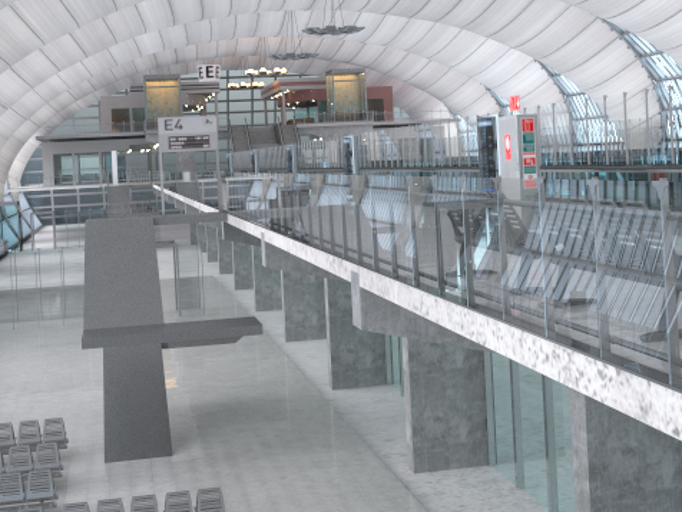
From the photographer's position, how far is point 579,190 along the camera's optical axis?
7.54 meters

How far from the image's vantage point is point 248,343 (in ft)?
148

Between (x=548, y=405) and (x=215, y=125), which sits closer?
(x=548, y=405)

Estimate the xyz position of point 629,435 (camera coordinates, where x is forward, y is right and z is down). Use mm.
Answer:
(15804, 3591, 2226)

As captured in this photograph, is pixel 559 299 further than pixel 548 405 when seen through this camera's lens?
No

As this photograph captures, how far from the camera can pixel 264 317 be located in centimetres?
5294

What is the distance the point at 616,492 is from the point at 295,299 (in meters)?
30.0

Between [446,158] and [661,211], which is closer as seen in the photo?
[661,211]

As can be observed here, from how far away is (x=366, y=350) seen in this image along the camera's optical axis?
117 ft

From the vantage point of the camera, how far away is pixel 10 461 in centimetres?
2636

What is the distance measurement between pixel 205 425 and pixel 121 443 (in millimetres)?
3033

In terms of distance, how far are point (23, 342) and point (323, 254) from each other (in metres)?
33.5

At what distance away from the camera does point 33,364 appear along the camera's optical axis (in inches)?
1694

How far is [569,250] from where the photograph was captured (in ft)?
25.5

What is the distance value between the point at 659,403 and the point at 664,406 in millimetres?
54

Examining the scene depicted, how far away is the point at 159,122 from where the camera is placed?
112 feet

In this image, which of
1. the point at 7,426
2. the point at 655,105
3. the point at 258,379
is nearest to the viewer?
the point at 655,105

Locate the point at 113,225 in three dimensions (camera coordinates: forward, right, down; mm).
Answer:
(32531, -5673, -783)

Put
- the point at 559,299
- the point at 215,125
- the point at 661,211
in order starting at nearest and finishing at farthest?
the point at 661,211 → the point at 559,299 → the point at 215,125

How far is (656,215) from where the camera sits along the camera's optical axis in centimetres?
644

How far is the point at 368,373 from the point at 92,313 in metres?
9.86

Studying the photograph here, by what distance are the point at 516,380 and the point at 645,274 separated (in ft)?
57.3

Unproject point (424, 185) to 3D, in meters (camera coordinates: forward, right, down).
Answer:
(11.45, 0.76, -0.63)
